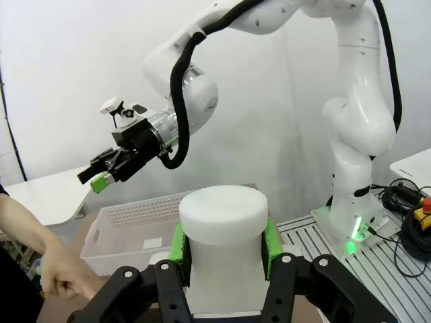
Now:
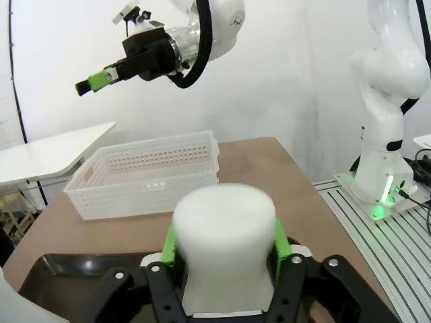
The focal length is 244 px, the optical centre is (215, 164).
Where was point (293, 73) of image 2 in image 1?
[276, 103]
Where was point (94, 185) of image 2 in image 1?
[102, 243]
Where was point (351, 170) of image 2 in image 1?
[327, 205]
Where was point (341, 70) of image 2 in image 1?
[322, 96]
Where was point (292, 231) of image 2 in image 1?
hidden
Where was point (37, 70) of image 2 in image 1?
[30, 109]
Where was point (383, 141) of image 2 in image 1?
[351, 189]
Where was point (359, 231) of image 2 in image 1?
hidden
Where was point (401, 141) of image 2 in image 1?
[368, 187]
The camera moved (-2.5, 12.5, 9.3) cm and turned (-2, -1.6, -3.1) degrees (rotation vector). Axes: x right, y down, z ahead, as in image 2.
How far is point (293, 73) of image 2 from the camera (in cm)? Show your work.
Same point in image 1: (276, 103)
Lens distortion: too large to triangulate
Depth by eye ~ 125.1 cm
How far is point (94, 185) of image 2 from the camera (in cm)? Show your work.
Same point in image 1: (102, 243)
Lens distortion: too large to triangulate
Depth by eye ~ 49.4 cm
